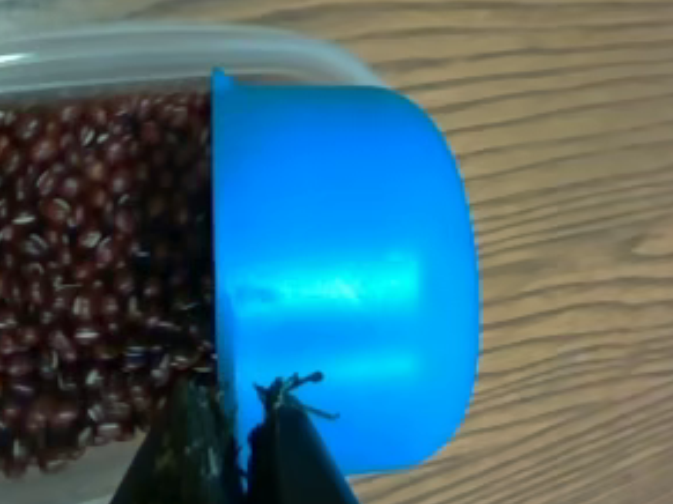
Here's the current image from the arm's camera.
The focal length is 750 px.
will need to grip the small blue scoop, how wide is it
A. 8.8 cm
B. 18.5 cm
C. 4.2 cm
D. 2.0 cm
C
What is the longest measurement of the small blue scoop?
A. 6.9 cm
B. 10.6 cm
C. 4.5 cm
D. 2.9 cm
A
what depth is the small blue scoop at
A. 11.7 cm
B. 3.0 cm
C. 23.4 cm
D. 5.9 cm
A
